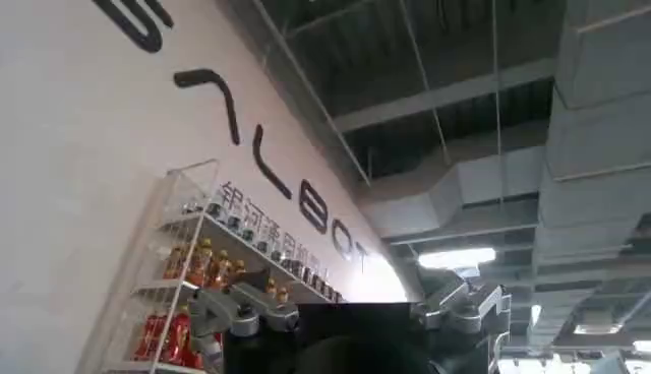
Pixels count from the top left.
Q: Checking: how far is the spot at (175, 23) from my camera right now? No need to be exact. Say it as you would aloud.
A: one hundred forty-nine centimetres
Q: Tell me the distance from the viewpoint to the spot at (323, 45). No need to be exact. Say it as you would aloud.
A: two hundred forty-four centimetres
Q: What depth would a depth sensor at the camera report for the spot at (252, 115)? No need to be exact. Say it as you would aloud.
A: one hundred eighty-two centimetres
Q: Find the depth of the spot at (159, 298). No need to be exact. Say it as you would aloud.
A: ninety-nine centimetres
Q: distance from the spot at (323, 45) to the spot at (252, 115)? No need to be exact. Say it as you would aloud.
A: ninety-nine centimetres
